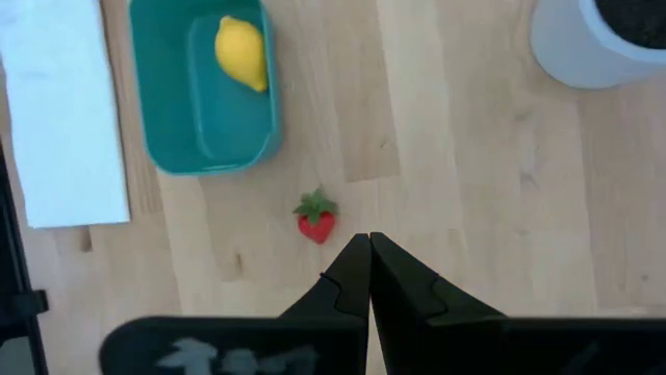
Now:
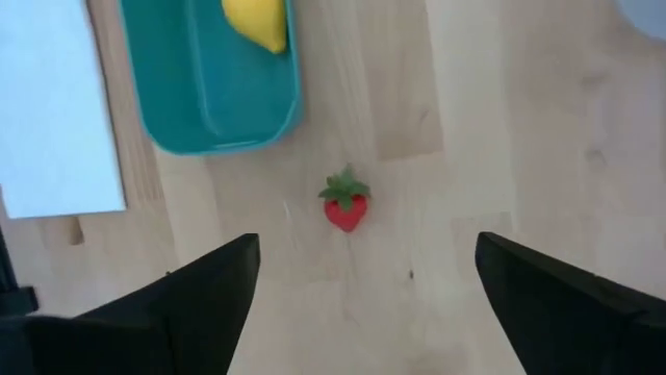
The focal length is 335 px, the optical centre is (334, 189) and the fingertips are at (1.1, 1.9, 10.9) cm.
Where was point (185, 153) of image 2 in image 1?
[181, 173]
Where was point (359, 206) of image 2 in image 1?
[327, 222]
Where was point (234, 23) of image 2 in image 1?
[225, 68]
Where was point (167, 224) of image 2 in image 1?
[164, 235]
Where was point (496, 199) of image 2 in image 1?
[446, 215]
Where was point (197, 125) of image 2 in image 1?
[192, 150]
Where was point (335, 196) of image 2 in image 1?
[307, 212]
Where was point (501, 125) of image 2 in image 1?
[448, 153]
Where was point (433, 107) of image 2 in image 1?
[391, 138]
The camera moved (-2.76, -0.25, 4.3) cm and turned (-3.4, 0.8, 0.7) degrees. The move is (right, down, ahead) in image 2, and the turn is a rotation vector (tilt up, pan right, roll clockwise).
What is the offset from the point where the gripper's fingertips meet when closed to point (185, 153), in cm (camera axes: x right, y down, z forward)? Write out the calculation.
In image 1: (181, 173)
Lens distortion: small
Corrected for the turn = (181, 173) rotated by (3.4, -0.8, -0.7) degrees = (174, 155)
Disparity in x = 174 - 185 = -11 px
Pixels from centre = 174 - 334 = -160 px
Depth = (focal length * move right - pixels from centre * move ahead) / disparity = (335 * (-2.76) - (-160) * 4.3) / (-11) = (-924.6 - (-688)) / (-11) = -236.6 / (-11) = 21.5 cm
Right of the camera = (x - centre x) * depth / focal length = (185 - 334) * 21.5 / 335 = -9.6 cm
Down from the camera = (y - centre y) * depth / focal length = (153 - 189) * 21.5 / 335 = -2.3 cm
From the fingertips = (right, down, depth) - fingertips = (-9.6, -2.3, 21.5) - (1.1, 1.9, 10.9) = (-10.7, -4.2, 10.6) cm
Between the fingers? no
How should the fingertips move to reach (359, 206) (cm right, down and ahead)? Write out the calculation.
In image 1: (327, 222)
Lens distortion: small
Corrected for the turn = (327, 222) rotated by (3.4, -0.8, -0.7) degrees = (323, 202)
Disparity in x = 323 - 359 = -36 px
Pixels from centre = 323 - 334 = -11 px
Depth = (focal length * move right - pixels from centre * move ahead) / disparity = (335 * (-2.76) - (-11) * 4.3) / (-36) = (-924.6 - (-47.3)) / (-36) = -877.3 / (-36) = 24.4 cm
Right of the camera = (x - centre x) * depth / focal length = (359 - 334) * 24.4 / 335 = 1.8 cm
Down from the camera = (y - centre y) * depth / focal length = (206 - 189) * 24.4 / 335 = 1.2 cm
From the fingertips = (right, down, depth) - fingertips = (1.8, 1.2, 24.4) - (1.1, 1.9, 10.9) = (0.7, -0.7, 13.5) cm
Between the fingers? no
